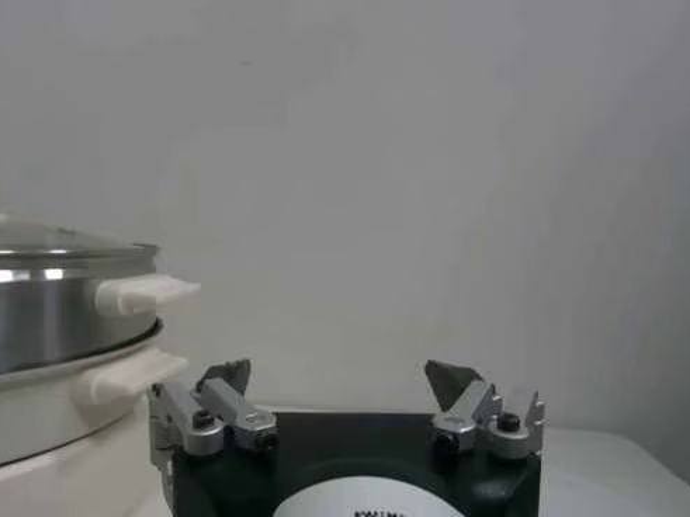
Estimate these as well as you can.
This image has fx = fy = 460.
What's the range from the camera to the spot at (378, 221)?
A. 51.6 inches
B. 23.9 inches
B. 23.9 inches
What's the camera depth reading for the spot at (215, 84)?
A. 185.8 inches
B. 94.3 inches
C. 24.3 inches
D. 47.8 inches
C. 24.3 inches
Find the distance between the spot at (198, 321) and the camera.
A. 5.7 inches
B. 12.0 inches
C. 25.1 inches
C. 25.1 inches
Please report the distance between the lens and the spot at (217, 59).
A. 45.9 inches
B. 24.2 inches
B. 24.2 inches
